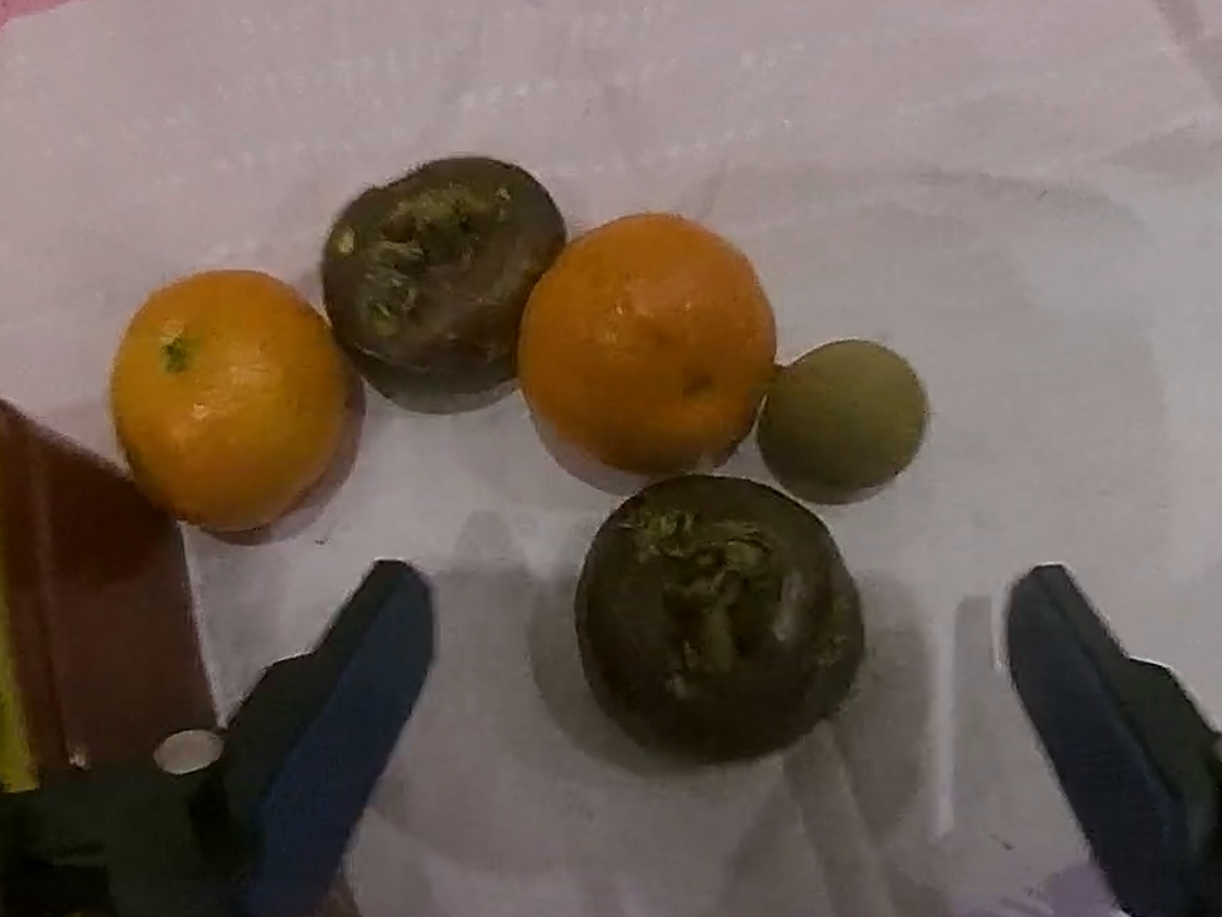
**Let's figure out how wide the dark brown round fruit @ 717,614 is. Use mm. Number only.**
39

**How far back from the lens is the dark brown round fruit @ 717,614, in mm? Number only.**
109

